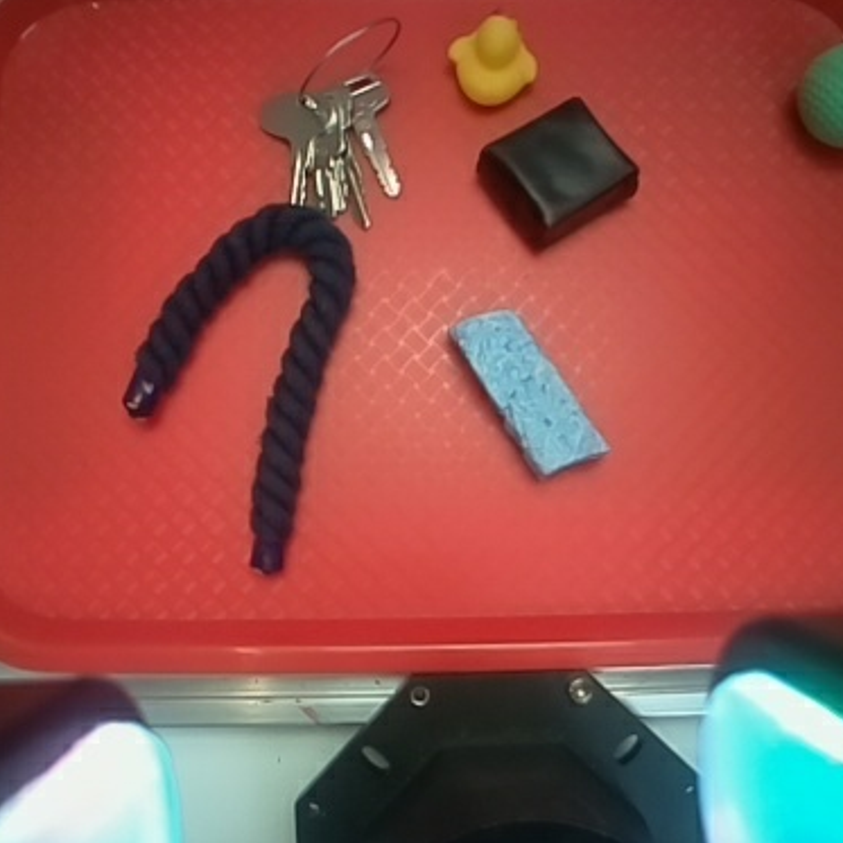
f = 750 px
> To widen the gap between the duck and the silver keys at pixel (333,136) by nudging only the silver keys at pixel (333,136), which side of the silver keys at pixel (333,136) do you touch, right or left, in the camera's view?
right
> Which side of the silver keys at pixel (333,136) is the blue sponge on, right or left?
right
